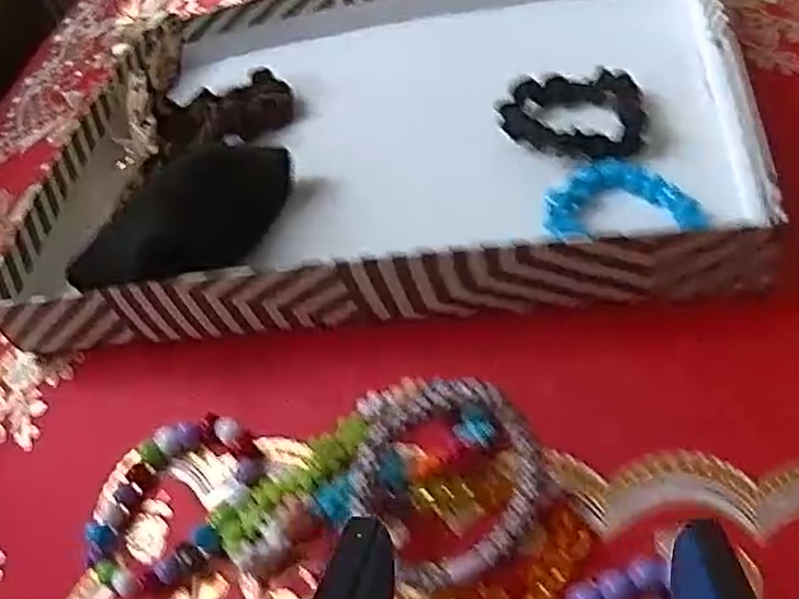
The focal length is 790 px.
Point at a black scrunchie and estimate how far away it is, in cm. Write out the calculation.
Pixel: (615, 92)
Endpoints: (500, 122), (645, 112)
Apparent span = √((645 - 500)² + (122 - 112)²) = 145 px
Real span ≈ 6.3 cm
Depth = focal length × real span / apparent span = 790 × 6.3 / 145 = 34.3 cm
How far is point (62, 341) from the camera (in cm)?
30.2
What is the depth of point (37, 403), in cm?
30.0
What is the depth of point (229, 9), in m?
0.414
